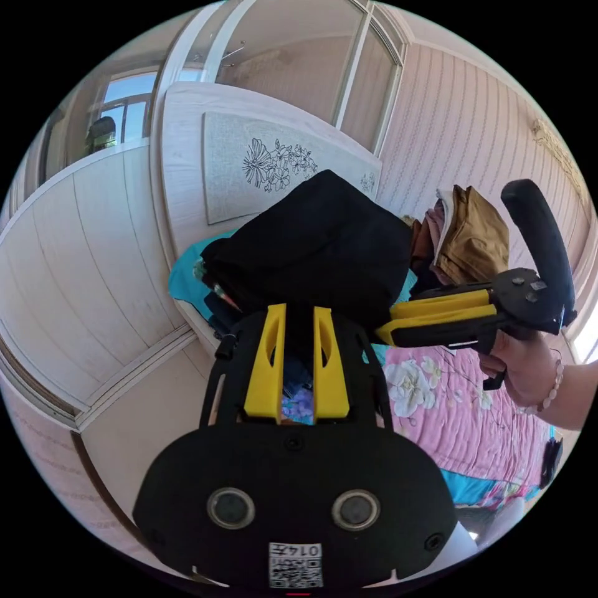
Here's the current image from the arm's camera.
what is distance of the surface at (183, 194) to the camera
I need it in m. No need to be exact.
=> 0.36 metres
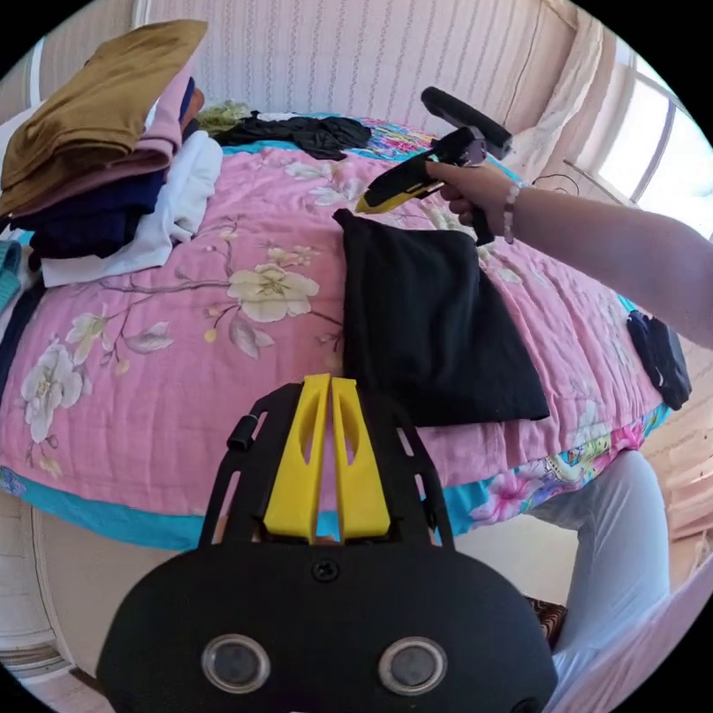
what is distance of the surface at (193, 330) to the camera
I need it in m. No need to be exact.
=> 0.23 metres
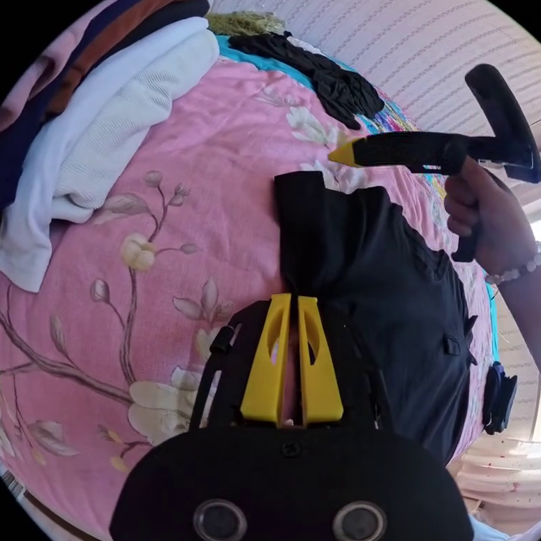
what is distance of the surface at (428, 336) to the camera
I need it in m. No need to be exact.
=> 0.24 metres
